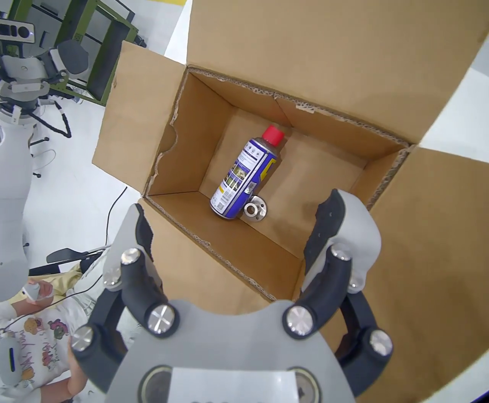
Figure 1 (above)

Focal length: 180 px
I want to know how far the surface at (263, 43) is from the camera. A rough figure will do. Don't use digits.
Nineteen centimetres
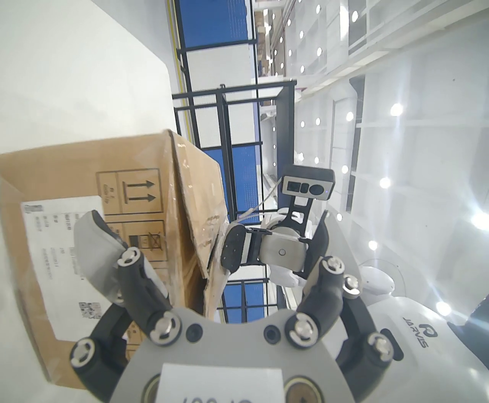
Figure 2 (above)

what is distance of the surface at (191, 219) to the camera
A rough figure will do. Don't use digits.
Fifteen centimetres
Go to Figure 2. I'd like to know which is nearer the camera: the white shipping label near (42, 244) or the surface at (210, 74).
The white shipping label near (42, 244)
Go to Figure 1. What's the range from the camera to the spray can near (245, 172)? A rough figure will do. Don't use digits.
Thirty-three centimetres
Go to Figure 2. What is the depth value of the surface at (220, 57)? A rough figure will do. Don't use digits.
Two hundred fifty-four centimetres
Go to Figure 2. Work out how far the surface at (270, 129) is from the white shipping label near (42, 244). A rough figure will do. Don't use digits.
Three hundred seventy-six centimetres
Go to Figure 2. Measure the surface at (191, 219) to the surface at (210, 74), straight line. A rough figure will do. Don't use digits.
Three hundred fifteen centimetres
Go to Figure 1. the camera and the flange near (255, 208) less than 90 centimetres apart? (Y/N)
Y
